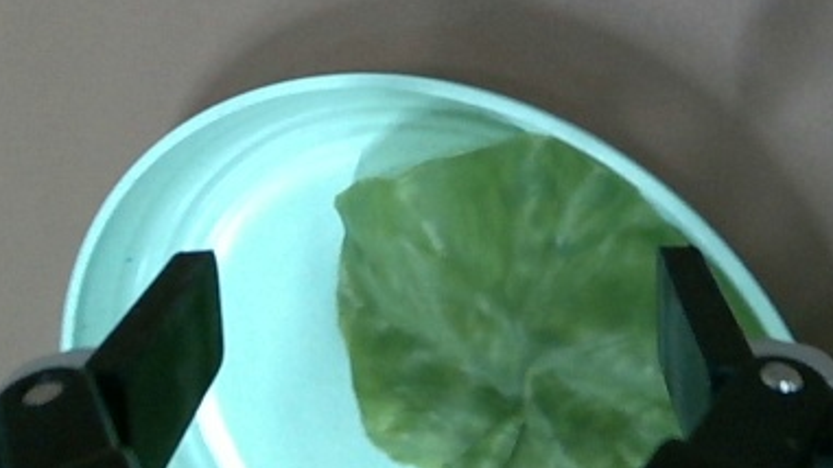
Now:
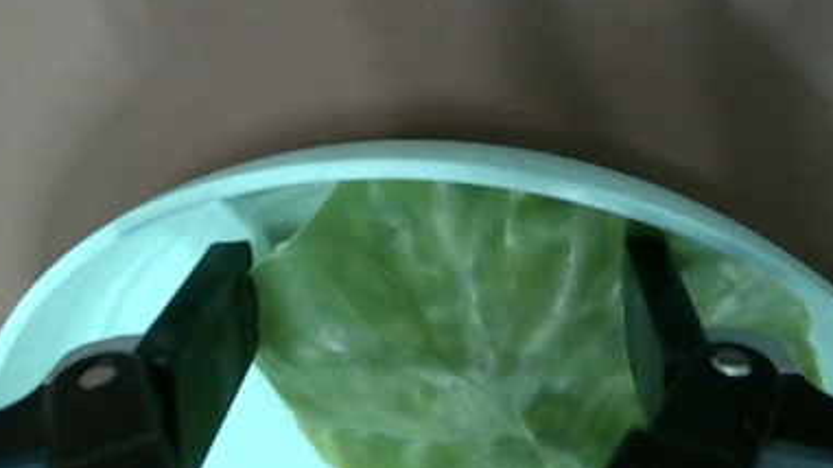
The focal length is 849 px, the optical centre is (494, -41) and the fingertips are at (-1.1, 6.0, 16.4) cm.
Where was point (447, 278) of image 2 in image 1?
[545, 245]
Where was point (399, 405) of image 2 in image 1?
[454, 315]
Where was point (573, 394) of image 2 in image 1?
[580, 380]
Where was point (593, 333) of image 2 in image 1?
[621, 330]
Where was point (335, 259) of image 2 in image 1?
[482, 184]
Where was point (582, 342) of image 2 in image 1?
[609, 334]
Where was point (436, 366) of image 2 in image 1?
[498, 303]
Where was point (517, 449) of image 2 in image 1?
[494, 401]
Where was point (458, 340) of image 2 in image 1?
[523, 293]
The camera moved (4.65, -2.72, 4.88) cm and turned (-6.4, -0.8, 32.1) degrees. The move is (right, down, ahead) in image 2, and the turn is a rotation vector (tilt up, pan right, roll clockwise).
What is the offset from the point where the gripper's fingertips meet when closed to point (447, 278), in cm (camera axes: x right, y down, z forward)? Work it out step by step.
Same point in image 1: (545, 245)
Lens distortion: small
Without the rotation = (545, 245) rotated by (6.4, 0.8, -32.1) degrees = (670, 77)
Shift in x = 670 − 447 = 223 px
Pixels from centre = 670 − 494 = 176 px
Depth = (focal length × move right − pixels from centre × move ahead) ÷ shift = (849 × 4.65 − 176 × 4.88) ÷ 223 = (3947.85 − 858.88) ÷ 223 = 3088.97 ÷ 223 = 13.9 cm
Right of the camera = (x − centre x) × depth ÷ focal length = (447 − 494) × 13.9 ÷ 849 = -0.8 cm
Down from the camera = (y − centre y) × depth ÷ focal length = (278 − (-41)) × 13.9 ÷ 849 = 5.2 cm
Offset = (right, down, depth) − fingertips = (-0.8, 5.2, 13.9) − (-1.1, 6.0, 16.4) = (0.3, -0.8, -2.5) cm
Between the fingers? maybe
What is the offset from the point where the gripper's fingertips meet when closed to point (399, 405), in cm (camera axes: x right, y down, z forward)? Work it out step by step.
Same point in image 1: (454, 315)
Lens distortion: small
Without the rotation = (454, 315) rotated by (6.4, 0.8, -32.1) degrees = (629, 178)
Shift in x = 629 − 399 = 230 px
Pixels from centre = 629 − 494 = 135 px
Depth = (focal length × move right − pixels from centre × move ahead) ÷ shift = (849 × 4.65 − 135 × 4.88) ÷ 230 = (3947.85 − 658.8) ÷ 230 = 3289.05 ÷ 230 = 14.3 cm
Right of the camera = (x − centre x) × depth ÷ focal length = (399 − 494) × 14.3 ÷ 849 = -1.6 cm
Down from the camera = (y − centre y) × depth ÷ focal length = (405 − (-41)) × 14.3 ÷ 849 = 7.5 cm
Offset = (right, down, depth) − fingertips = (-1.6, 7.5, 14.3) − (-1.1, 6.0, 16.4) = (-0.5, 1.5, -2.1) cm
Between the fingers? maybe
